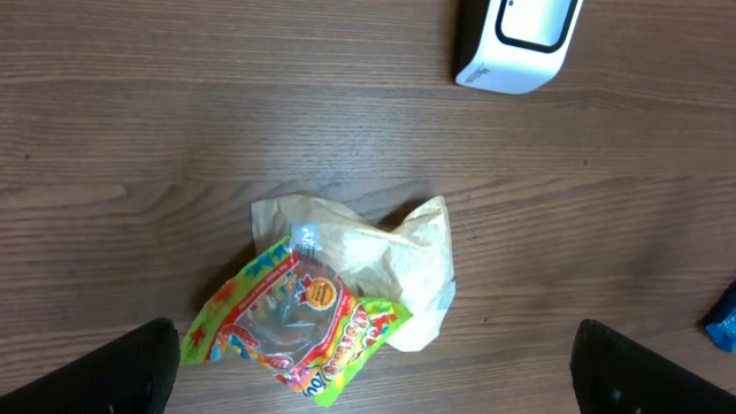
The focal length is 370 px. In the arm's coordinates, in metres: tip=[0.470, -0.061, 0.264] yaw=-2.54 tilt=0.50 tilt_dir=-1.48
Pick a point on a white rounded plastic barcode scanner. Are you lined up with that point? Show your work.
White rounded plastic barcode scanner: at (518, 30)
Spot straight below the gripper: (298, 240)
Error right in the picture ≈ 0.188 m
Error up in the picture ≈ 0.187 m
Picture right, in the arm's axes = (cos(yaw), sin(yaw)) = (cos(-2.54), sin(-2.54)) = (-0.824, -0.566)
Picture up, in the arm's axes = (-sin(yaw), cos(yaw)) = (0.566, -0.824)
Move = error right × picture right + error up × picture up = 0.188 × (-0.824, -0.566) + 0.187 × (0.566, -0.824) = (-0.049, -0.260) m
Goal = tip + move = (0.470, -0.061) + (-0.049, -0.260) = (0.421, -0.321) m
Length of the move = √((-0.049)² + (-0.260)²) = 0.265 m
Lined up (within 0.02 m)? 0.265 ≥ 0.02, so no
